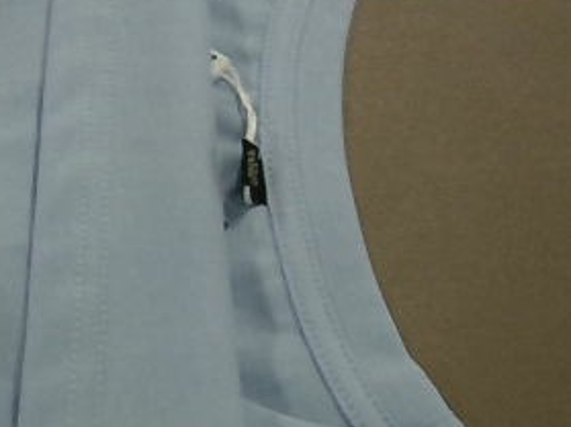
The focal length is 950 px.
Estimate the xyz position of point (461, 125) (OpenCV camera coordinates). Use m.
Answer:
(0.052, -0.026, 0.296)

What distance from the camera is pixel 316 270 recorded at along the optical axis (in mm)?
259

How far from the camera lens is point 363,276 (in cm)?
26.1

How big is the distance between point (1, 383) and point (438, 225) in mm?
129

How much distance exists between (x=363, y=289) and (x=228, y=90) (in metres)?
0.075

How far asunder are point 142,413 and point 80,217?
59 mm

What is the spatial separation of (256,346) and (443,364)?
4.9cm

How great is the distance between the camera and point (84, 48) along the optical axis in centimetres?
28.7

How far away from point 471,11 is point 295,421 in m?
0.157

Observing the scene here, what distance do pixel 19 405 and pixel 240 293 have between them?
6.5 centimetres

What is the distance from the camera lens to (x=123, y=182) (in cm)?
26.3

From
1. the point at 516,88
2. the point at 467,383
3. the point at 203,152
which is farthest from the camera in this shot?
the point at 516,88

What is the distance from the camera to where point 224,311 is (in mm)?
247

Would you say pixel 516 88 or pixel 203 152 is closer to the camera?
pixel 203 152

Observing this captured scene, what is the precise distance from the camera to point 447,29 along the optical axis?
1.039 feet

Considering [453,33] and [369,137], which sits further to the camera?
[453,33]

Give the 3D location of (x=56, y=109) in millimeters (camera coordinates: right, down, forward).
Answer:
(-66, -30, 273)

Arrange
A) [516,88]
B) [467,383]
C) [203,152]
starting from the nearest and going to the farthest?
1. [467,383]
2. [203,152]
3. [516,88]

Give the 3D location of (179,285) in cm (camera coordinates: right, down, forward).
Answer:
(-2.8, 1.9, 24.9)

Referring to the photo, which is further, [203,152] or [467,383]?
[203,152]

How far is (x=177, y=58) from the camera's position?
28.9 centimetres

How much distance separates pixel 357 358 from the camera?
247mm

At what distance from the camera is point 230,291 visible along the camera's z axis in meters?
0.251
